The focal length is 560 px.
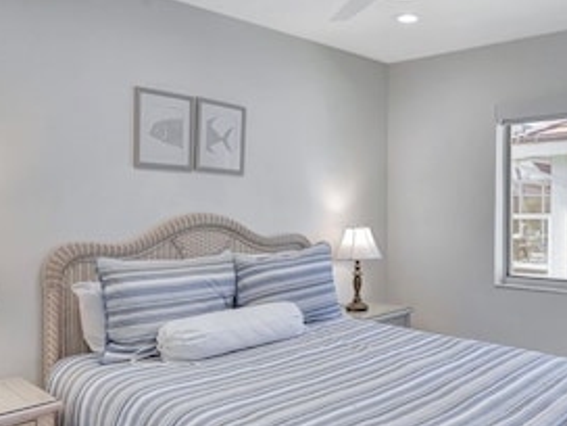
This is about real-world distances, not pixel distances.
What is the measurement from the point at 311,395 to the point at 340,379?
21 cm

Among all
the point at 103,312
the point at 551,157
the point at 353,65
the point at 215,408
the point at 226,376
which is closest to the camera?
the point at 215,408

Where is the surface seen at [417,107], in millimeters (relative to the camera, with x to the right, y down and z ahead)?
(1058, -811, 4183)

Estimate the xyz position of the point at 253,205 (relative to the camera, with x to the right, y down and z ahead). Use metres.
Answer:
(-0.16, -0.04, 3.60)

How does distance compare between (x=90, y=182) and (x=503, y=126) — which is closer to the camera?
(x=90, y=182)

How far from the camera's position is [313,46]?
12.8 feet

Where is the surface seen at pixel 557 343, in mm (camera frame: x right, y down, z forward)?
(1782, 850, 3318)

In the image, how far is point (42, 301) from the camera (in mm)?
2807

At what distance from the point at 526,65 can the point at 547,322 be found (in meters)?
1.72

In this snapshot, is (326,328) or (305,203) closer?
(326,328)

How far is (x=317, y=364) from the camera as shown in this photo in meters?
2.32

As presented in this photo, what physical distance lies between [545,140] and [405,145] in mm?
1092

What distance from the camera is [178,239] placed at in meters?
3.24

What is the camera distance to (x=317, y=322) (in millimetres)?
3120

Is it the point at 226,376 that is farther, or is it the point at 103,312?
the point at 103,312

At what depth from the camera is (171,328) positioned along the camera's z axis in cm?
254

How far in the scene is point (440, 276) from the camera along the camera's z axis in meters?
4.01

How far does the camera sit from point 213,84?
11.2 ft

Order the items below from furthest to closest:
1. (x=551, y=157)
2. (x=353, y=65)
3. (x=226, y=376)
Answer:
(x=353, y=65)
(x=551, y=157)
(x=226, y=376)

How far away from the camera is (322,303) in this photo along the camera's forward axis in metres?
3.16

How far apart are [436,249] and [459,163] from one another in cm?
66

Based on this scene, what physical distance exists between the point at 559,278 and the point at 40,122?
10.3 feet

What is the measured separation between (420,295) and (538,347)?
3.30 ft
